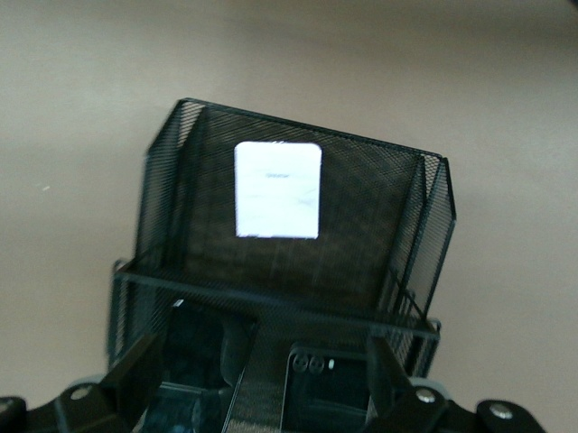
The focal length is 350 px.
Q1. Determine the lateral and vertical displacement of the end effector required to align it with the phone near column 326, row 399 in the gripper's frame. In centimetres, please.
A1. right: 4.0, then down: 10.2

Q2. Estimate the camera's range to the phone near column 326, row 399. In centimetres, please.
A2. 28.4

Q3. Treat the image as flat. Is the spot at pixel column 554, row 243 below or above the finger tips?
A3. above

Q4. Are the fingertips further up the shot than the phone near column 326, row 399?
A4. yes

